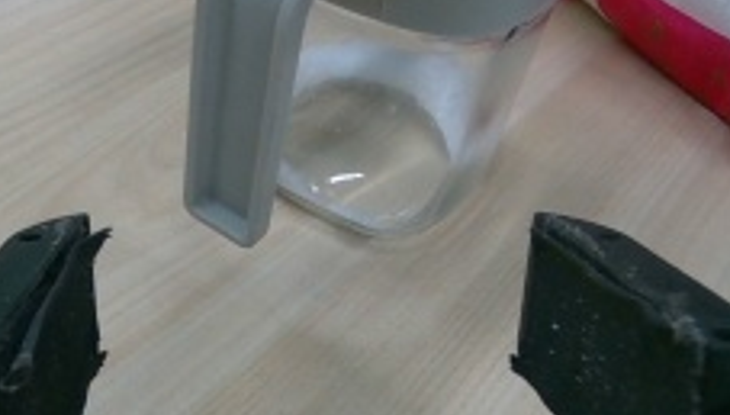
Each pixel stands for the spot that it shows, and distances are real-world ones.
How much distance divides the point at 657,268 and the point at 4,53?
0.22m

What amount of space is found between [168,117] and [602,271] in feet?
0.54

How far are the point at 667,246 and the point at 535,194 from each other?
39 mm

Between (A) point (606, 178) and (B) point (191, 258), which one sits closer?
(B) point (191, 258)

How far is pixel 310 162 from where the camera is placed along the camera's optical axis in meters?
0.22

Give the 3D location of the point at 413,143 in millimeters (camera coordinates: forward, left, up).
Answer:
(231, -14, 21)

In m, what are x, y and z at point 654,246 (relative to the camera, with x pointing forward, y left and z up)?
(0.218, -0.082, -0.011)

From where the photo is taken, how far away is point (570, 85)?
27.2 cm

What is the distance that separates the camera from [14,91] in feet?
0.71

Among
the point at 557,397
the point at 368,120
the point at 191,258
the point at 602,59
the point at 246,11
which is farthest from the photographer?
the point at 602,59

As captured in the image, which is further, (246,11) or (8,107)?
(8,107)

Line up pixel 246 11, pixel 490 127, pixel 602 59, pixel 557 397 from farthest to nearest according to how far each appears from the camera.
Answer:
pixel 602 59
pixel 490 127
pixel 246 11
pixel 557 397

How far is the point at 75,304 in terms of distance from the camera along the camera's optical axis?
86 mm

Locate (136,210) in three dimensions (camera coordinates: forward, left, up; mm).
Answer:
(190, 65, -1)

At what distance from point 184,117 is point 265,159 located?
9.0 cm

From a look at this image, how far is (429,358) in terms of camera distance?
0.17 meters

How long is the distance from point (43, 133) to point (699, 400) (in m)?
0.19

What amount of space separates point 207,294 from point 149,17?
0.14 meters

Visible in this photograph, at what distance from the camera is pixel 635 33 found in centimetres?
27.7

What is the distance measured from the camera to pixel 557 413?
0.10 m

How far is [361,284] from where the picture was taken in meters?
0.19

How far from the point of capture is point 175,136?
21.5cm

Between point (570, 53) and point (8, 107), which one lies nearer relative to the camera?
point (8, 107)
